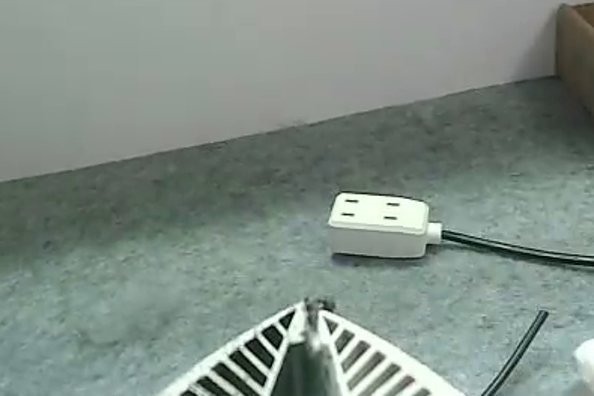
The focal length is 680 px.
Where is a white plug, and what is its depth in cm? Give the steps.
Location: (376, 226)
Endpoints: (328, 221), (439, 231)
Apparent size = √((439 − 328)² + (231 − 221)²) = 111 px
Actual size ≈ 5.6 cm
Distance from the camera = focal length × actual size / apparent size = 680 × 5.6 / 111 = 34.3 cm
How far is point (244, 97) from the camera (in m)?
0.460
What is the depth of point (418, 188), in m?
0.393
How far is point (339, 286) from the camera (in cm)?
33.2
